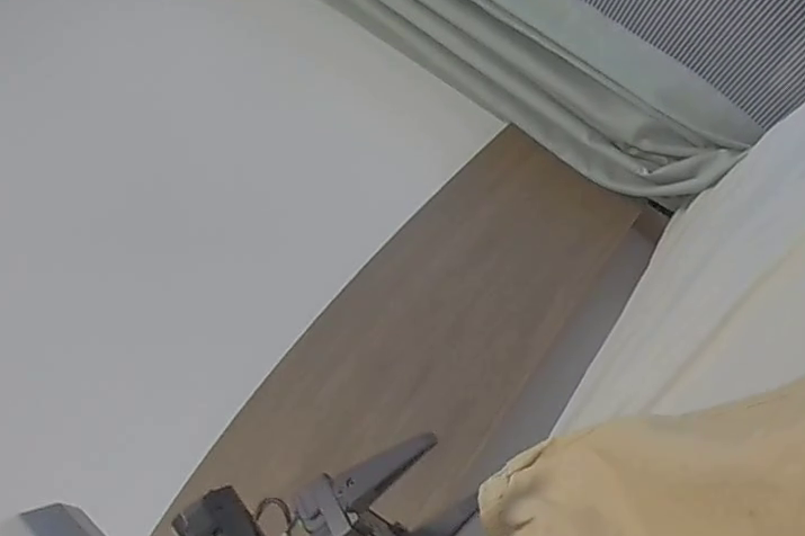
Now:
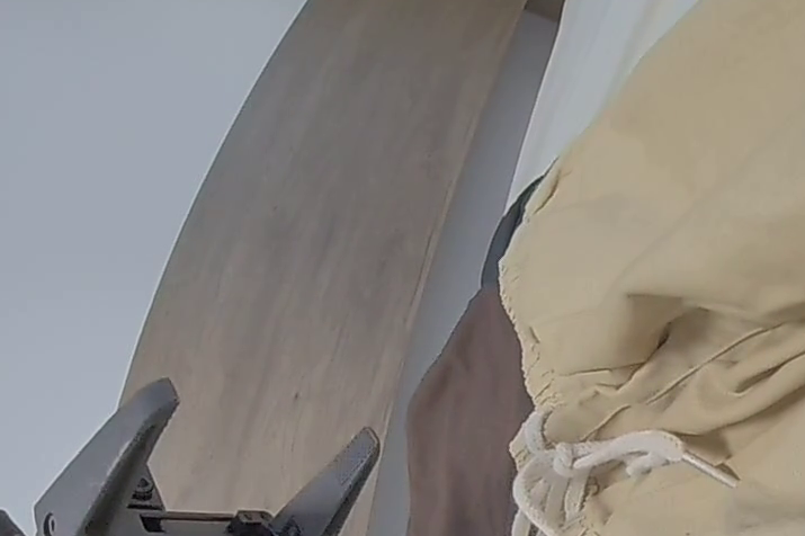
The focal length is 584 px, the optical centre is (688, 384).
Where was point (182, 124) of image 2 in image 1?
[328, 243]
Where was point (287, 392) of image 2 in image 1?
hidden
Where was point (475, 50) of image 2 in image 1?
[578, 259]
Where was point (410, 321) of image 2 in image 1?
[462, 473]
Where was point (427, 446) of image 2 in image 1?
out of view
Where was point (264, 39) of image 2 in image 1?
[412, 194]
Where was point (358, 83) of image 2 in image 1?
[477, 261]
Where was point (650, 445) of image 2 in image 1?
out of view
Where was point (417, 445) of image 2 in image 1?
out of view
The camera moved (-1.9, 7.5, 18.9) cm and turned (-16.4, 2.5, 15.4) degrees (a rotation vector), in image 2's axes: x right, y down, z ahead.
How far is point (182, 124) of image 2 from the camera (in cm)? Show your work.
In image 1: (328, 243)
Lens distortion: too large to triangulate
Estimated depth ≈ 71.4 cm
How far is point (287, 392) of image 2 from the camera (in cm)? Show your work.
In image 1: hidden, so can't triangulate
Estimated depth ≈ 71.4 cm
